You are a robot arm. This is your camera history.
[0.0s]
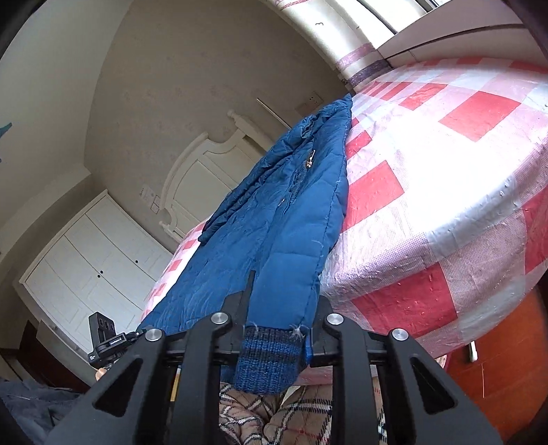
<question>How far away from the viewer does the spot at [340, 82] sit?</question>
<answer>About 102.7 cm</answer>
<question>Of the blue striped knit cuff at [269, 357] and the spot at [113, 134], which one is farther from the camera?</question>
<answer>The spot at [113, 134]</answer>
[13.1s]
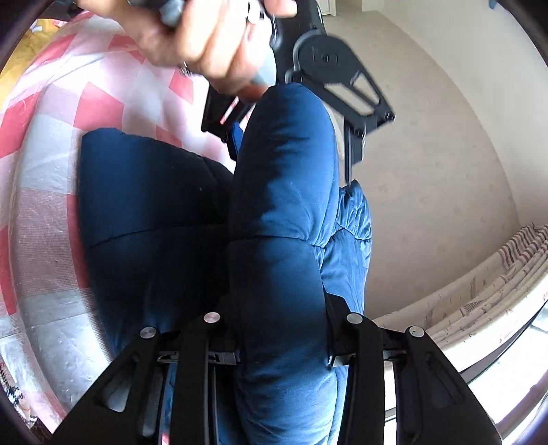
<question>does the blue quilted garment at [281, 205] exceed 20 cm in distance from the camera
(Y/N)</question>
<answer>N</answer>
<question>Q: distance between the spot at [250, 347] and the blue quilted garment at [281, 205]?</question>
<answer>About 6.1 cm</answer>
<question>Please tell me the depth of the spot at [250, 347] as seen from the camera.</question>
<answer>About 7.5 cm</answer>
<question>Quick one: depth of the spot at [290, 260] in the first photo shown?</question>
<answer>About 10.8 cm</answer>
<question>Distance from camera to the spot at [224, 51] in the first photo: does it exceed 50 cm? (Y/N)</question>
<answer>Y</answer>
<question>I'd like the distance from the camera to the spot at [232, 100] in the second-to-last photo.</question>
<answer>About 125.8 cm</answer>
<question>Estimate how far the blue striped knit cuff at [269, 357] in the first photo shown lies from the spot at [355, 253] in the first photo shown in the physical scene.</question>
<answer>About 6.9 cm</answer>
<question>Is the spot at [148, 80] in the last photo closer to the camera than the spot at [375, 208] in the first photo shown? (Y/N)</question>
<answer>N</answer>
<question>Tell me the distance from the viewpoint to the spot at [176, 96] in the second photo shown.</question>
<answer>About 23.2 cm</answer>
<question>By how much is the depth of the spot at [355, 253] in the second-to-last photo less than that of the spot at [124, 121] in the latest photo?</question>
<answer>4.1 cm</answer>
